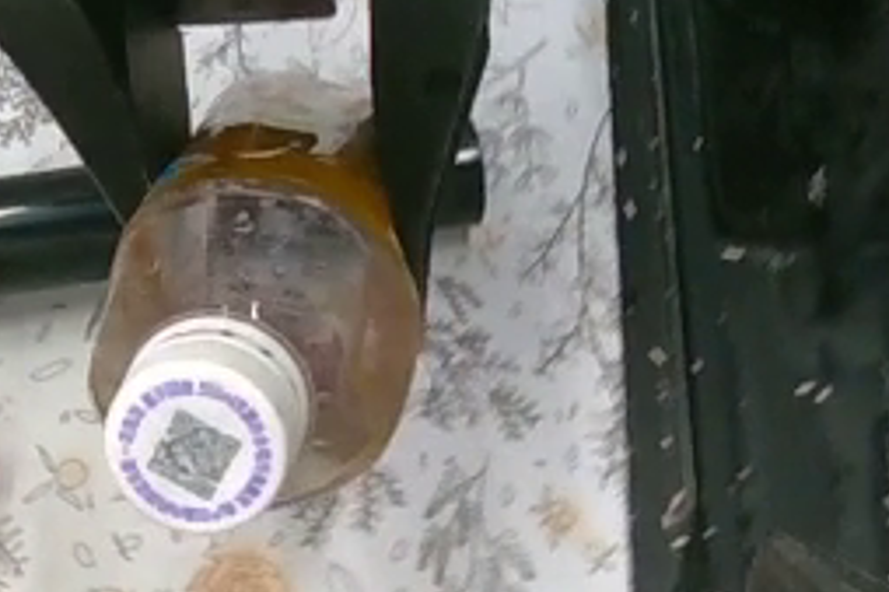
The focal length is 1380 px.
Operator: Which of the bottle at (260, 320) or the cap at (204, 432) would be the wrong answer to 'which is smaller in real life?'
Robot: the bottle
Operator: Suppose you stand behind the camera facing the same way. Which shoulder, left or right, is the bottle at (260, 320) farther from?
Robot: right
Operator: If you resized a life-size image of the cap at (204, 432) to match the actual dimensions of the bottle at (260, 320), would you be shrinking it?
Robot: no
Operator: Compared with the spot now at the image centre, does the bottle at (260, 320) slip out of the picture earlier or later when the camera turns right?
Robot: earlier
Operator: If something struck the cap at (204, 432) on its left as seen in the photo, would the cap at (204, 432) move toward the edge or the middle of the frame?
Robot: the middle
